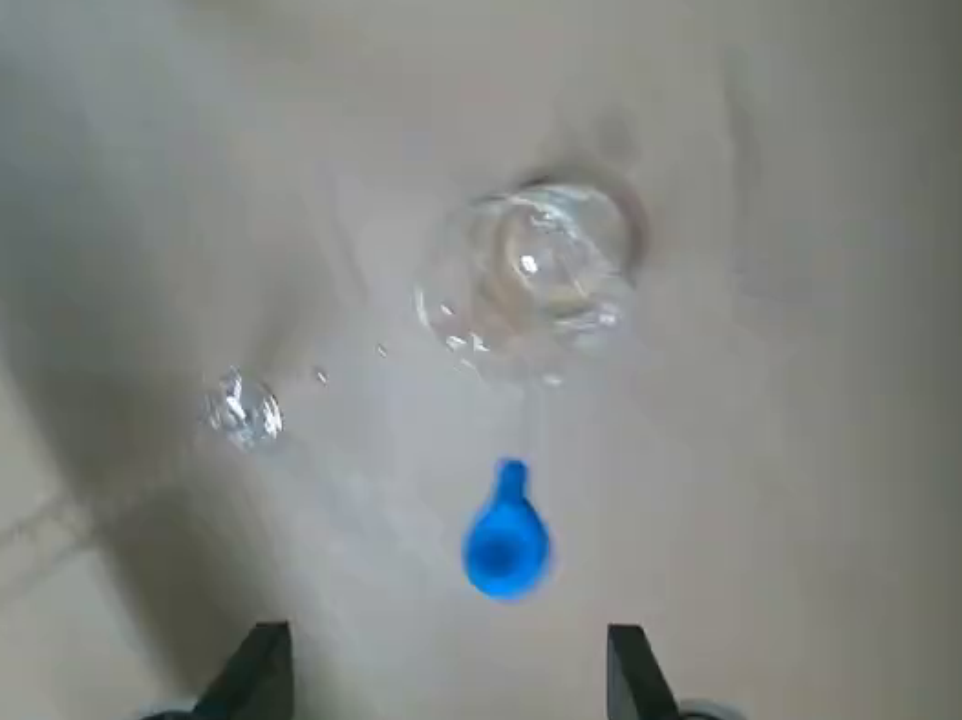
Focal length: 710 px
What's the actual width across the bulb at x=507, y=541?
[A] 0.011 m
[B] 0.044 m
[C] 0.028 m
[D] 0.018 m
[C] 0.028 m
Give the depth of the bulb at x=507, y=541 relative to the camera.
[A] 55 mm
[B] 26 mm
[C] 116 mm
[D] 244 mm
[D] 244 mm
